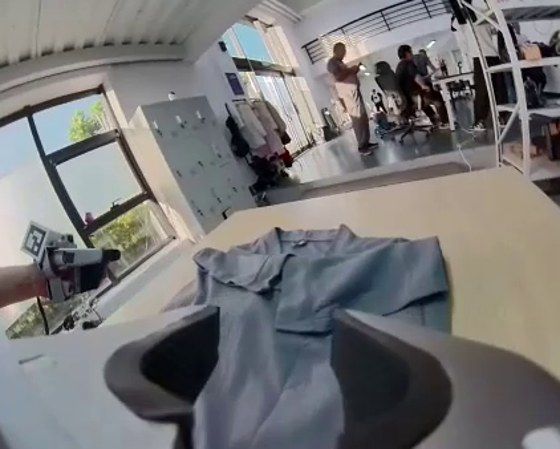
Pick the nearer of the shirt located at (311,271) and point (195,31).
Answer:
the shirt located at (311,271)
